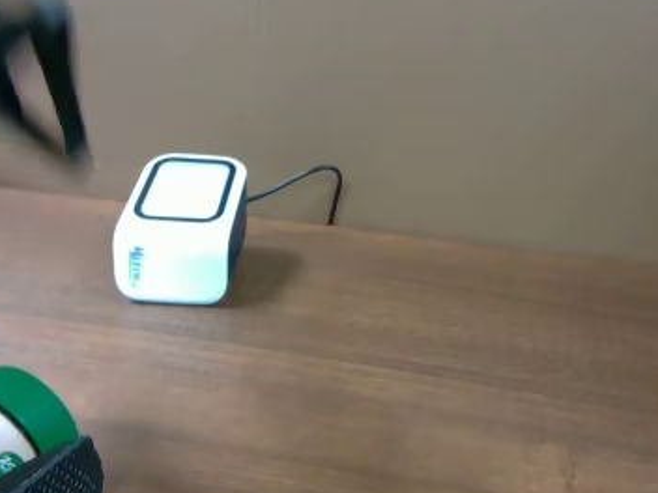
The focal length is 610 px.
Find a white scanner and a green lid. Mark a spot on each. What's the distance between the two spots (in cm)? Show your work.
White scanner: at (180, 226), depth ≈ 46.7 cm
Green lid: at (6, 385), depth ≈ 28.7 cm
Offset across the image ≈ 8.5 cm
Depth offset = 46.7 − 28.7 = 18.0 cm
Total distance = √(offset across the image² + depth offset²) = √(8.5² + 18.0²) = 19.9 cm
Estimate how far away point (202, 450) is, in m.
0.347
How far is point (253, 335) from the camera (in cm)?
45.4
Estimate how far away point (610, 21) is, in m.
0.526
